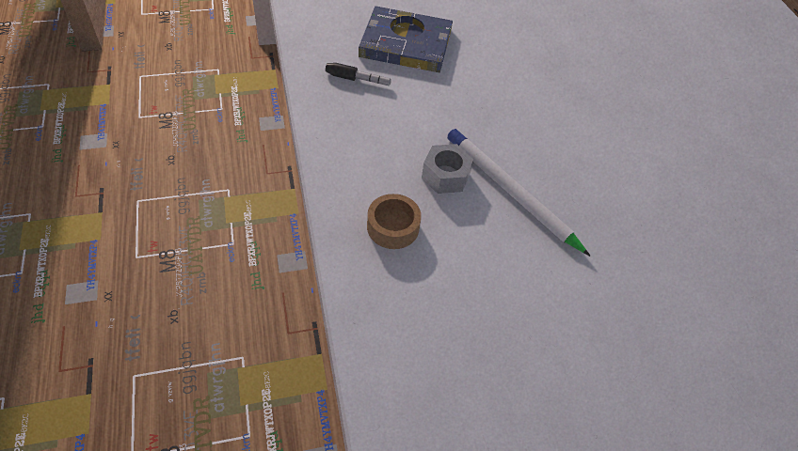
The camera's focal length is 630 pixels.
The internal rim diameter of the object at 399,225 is 0.027 meters.
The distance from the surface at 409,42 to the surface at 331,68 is 0.074 meters.
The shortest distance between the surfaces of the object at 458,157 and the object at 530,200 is 0.008 meters.
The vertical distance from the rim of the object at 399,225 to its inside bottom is 0.011 meters.
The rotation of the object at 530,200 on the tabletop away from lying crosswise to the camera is 51 deg.
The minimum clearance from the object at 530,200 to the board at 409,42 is 0.074 meters.
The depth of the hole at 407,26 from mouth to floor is 0.007 meters.
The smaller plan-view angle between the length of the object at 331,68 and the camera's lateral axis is 15 deg.
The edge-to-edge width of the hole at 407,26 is 0.030 meters.
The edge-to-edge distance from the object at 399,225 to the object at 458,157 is 0.027 meters.
